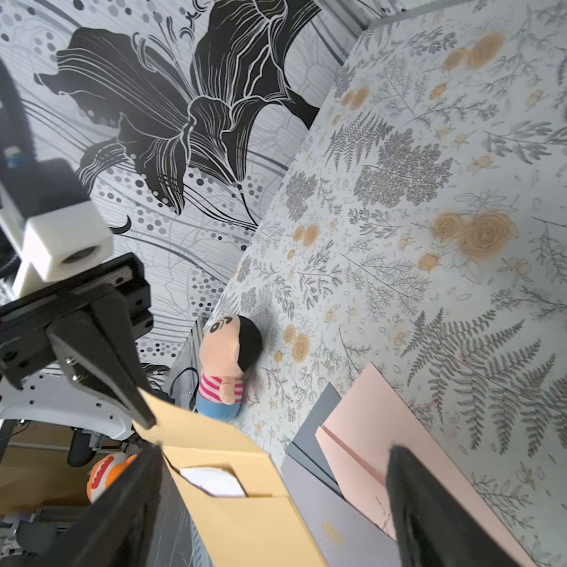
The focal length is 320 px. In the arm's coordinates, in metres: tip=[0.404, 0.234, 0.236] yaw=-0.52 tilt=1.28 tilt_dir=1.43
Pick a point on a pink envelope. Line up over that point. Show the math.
Pink envelope: at (371, 422)
Going straight down, the gripper lands at: (540, 505)
Error right in the image ≈ -0.121 m
Error up in the image ≈ 0.073 m
Image right, in the arm's axes = (cos(yaw), sin(yaw)) = (cos(-0.52), sin(-0.52)) = (0.868, -0.497)
Image up, in the arm's axes = (-sin(yaw), cos(yaw)) = (0.497, 0.868)
Move = error right * image right + error up * image up = -0.121 * (0.868, -0.497) + 0.073 * (0.497, 0.868) = (-0.069, 0.124) m
Goal = tip + move = (0.404, 0.234) + (-0.069, 0.124) = (0.335, 0.358) m
Length of the move = sqrt((-0.069)^2 + 0.124^2) = 0.142 m
Already lined up (within 0.02 m)? 0.142 >= 0.02, so no
